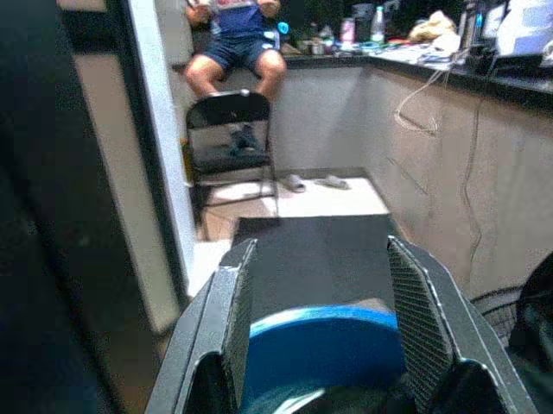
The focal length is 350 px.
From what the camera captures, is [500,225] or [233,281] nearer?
[233,281]

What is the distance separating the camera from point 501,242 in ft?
3.078

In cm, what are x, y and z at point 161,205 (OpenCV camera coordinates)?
(-34.4, -0.4, 103.2)

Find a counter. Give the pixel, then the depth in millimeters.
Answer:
(449, 70), 1149 millimeters

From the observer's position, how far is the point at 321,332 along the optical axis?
13.10 inches

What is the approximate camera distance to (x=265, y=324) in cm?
32.1

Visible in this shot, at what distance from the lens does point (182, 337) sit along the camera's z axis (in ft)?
0.229

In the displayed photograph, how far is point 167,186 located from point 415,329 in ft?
3.402

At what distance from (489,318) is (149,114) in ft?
2.905

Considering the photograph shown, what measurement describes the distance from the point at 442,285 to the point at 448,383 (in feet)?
0.063

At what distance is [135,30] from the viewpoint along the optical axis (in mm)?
883

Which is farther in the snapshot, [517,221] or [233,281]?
[517,221]

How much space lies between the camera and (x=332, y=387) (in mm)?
356

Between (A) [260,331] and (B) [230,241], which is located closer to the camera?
(A) [260,331]

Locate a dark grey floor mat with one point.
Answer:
(315, 260)

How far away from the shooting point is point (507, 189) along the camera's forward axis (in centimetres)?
91.7

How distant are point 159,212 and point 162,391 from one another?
3.372 ft

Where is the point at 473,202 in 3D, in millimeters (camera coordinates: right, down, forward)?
(597, -15, 1072)

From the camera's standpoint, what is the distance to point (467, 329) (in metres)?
0.069

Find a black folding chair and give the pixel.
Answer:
[232, 142]
